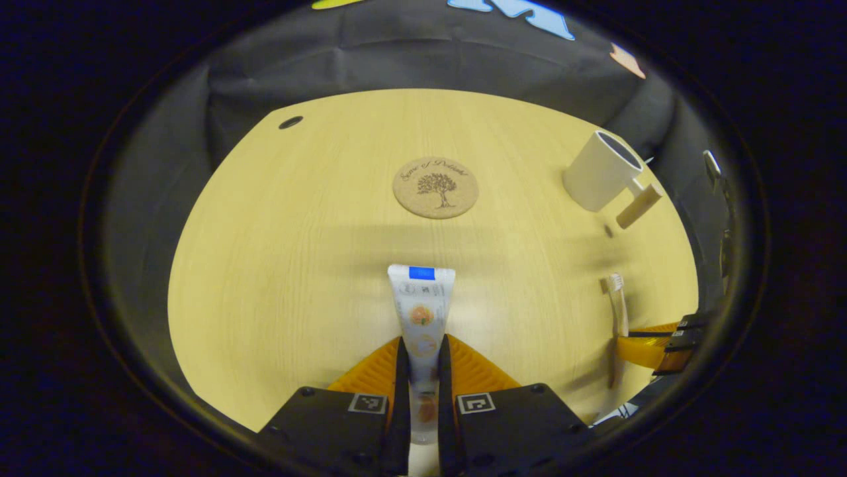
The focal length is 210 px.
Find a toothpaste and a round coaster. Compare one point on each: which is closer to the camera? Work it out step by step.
Toothpaste: pixel (421, 285), depth ≈ 11.2 cm
Round coaster: pixel (437, 191), depth ≈ 21.6 cm
Comparison: 11.2 < 21.6
Answer: toothpaste
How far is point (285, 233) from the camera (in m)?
0.19
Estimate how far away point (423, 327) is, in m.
0.11
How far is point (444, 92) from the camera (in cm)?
36.3
